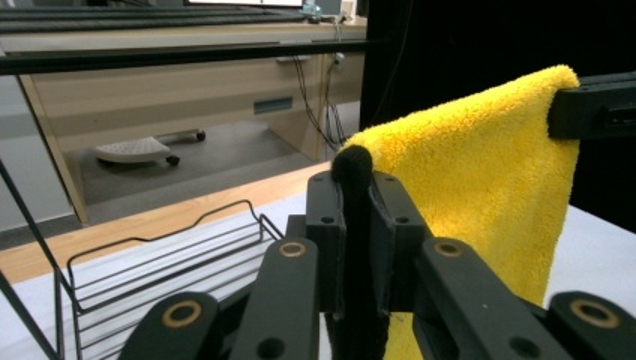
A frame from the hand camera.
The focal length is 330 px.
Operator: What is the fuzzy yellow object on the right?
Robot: It is a yellow towel or cloth.
Operator: How distant is the towel at x=480, y=173 from the spot at x=42, y=149?
Robot: Estimated: 1422mm.
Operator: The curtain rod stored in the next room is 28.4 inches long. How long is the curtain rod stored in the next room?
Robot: 28.4 inches
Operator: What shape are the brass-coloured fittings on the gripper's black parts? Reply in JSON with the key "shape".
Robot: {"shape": "round"}
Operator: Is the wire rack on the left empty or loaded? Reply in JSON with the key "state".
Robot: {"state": "empty"}
